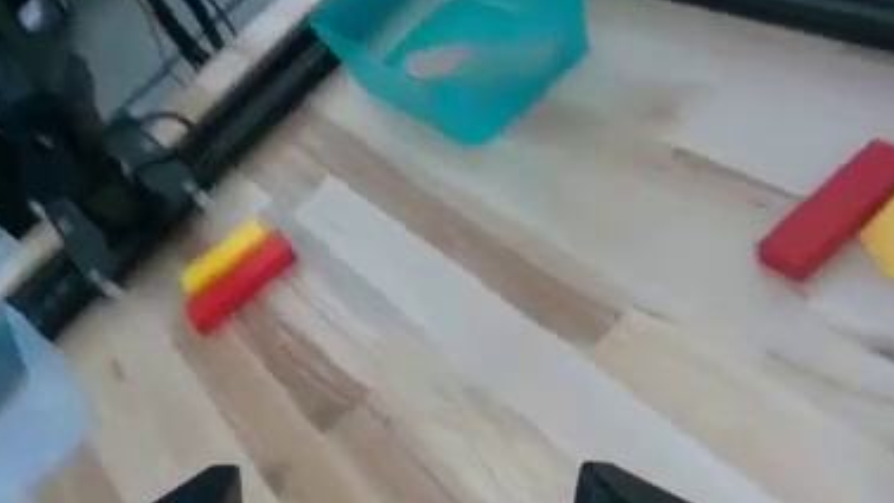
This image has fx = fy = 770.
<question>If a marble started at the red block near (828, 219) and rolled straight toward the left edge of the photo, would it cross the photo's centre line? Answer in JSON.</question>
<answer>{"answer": "yes"}</answer>
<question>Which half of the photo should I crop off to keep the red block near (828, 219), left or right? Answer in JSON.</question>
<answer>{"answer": "left"}</answer>
